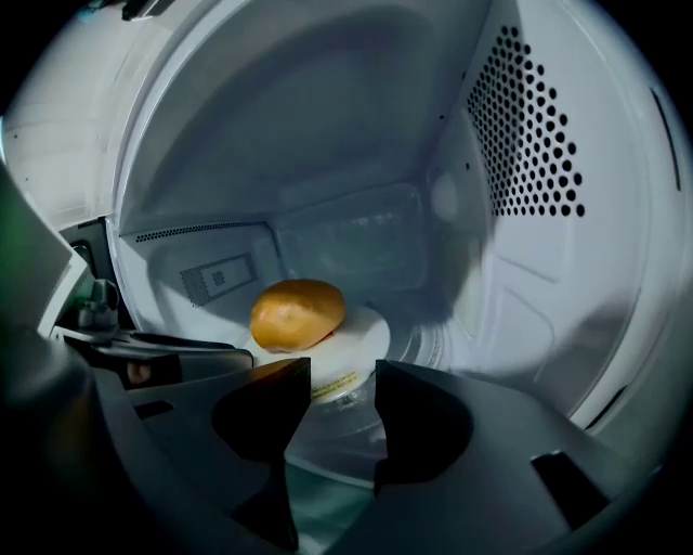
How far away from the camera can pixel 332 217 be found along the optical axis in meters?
0.276

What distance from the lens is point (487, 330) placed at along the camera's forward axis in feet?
0.223

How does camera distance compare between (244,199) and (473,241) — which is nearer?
(473,241)

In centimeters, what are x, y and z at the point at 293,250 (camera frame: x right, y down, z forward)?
(-10.3, -5.4, 32.3)

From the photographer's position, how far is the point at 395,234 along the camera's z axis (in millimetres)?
256

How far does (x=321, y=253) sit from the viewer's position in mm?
309

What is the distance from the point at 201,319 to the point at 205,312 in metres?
0.011

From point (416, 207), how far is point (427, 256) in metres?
0.078

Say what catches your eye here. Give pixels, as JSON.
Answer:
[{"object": "round glass tray", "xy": [432, 346]}]

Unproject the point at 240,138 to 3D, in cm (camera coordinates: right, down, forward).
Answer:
(-7.3, -9.8, 8.3)

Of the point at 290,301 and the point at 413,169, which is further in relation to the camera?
the point at 413,169

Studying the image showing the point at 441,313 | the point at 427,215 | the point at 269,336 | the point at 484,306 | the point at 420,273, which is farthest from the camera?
the point at 420,273

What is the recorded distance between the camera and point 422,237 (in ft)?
0.788

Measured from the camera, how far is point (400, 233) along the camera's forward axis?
0.831ft

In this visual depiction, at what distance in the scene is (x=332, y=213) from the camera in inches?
10.74

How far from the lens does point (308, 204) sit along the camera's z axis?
0.267m

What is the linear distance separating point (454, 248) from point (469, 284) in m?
0.038

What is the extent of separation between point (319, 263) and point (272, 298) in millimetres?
186
